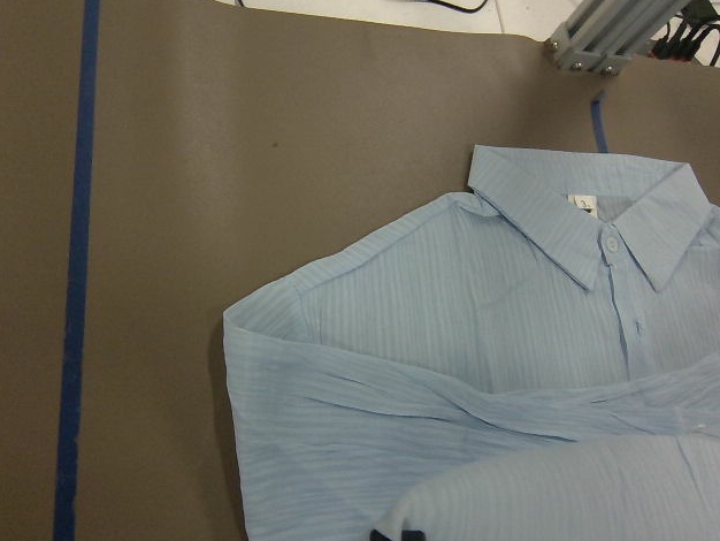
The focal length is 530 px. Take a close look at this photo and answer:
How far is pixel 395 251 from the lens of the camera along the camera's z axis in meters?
0.37

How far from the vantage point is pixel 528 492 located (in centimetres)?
22.7

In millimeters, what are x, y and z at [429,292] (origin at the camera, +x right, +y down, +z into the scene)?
(48, 15, 366)

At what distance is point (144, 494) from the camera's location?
0.28 meters

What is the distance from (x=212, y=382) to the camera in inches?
12.22

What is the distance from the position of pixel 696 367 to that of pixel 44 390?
44.1 centimetres

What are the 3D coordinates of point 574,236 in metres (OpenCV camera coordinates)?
(0.166, -0.026, 0.414)

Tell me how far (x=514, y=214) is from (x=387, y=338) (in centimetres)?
13.9

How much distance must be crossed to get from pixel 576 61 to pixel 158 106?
1.121 ft

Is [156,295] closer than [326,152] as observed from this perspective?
Yes

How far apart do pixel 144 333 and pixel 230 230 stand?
0.269 feet

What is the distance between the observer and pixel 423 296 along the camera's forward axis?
0.36 meters

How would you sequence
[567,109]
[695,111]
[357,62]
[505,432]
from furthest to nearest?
[695,111] → [567,109] → [357,62] → [505,432]

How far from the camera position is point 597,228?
0.42 meters

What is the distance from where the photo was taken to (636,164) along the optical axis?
1.490ft

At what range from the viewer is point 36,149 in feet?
1.07

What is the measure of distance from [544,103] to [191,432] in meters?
0.37

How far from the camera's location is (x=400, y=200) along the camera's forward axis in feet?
1.26

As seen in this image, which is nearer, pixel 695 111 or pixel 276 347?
pixel 276 347

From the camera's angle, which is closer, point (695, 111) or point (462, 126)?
point (462, 126)

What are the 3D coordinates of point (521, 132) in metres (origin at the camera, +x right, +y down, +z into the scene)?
(0.131, -0.112, 0.436)

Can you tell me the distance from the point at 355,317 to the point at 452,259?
3.33 inches

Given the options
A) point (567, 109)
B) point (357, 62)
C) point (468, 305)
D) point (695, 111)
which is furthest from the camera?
point (695, 111)
